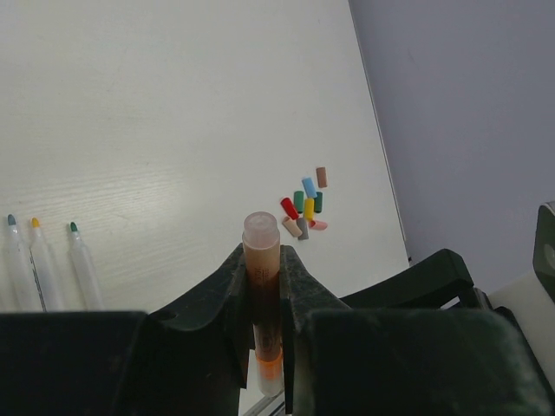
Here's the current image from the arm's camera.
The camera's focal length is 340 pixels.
> What is the depth value of pixel (457, 289)?
15.5 centimeters
> Distance of pixel (428, 207) from camera < 30 centimeters?
Nope
> distance camera pixel (250, 76)
43.8 centimeters
> Please tell me whether pixel (390, 315) or pixel (290, 87) is farther from the camera.
Pixel (290, 87)
> Which one is closer to the lens, pixel (151, 69) or pixel (443, 196), in this image?
Pixel (151, 69)
